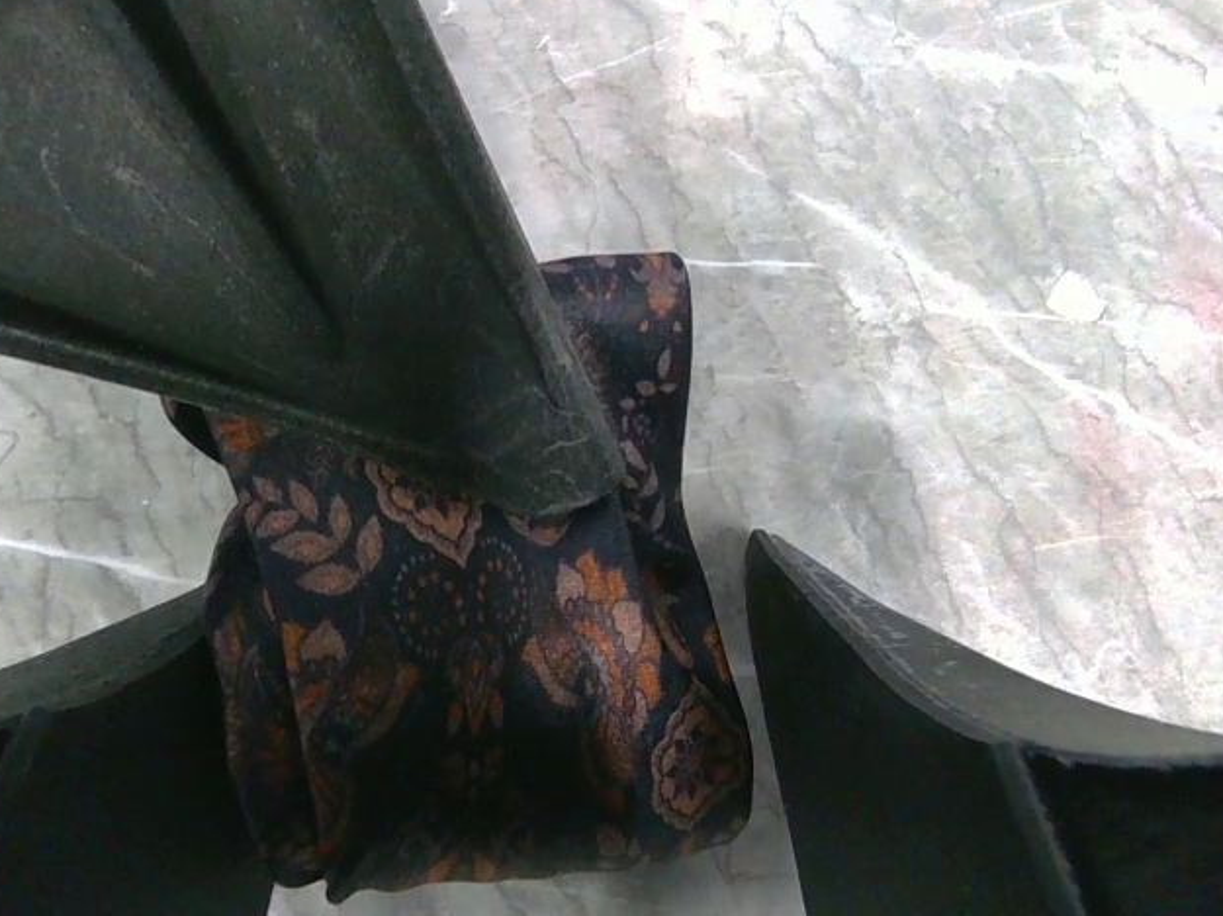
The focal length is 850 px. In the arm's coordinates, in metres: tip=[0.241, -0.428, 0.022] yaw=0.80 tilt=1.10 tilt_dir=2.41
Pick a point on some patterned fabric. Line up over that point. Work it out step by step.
Patterned fabric: at (486, 729)
Where the gripper would land: (544, 550)
Gap right in the image ~ -0.002 m
Gap up in the image ~ -0.025 m
Image right, in the arm's axes = (cos(yaw), sin(yaw)) = (cos(0.80), sin(0.80)) = (0.697, 0.717)
Image up, in the arm's axes = (-sin(yaw), cos(yaw)) = (-0.717, 0.697)
Move = gap right * image right + gap up * image up = -0.002 * (0.697, 0.717) + (-0.025) * (-0.717, 0.697) = (0.017, -0.019) m
New position = tip + move = (0.241, -0.428) + (0.017, -0.019) = (0.258, -0.447) m
Distance to move = sqrt(0.017**2 + (-0.019)**2) = 0.025 m
Lined up already (within 0.02 m)? 0.025 >= 0.02, so no
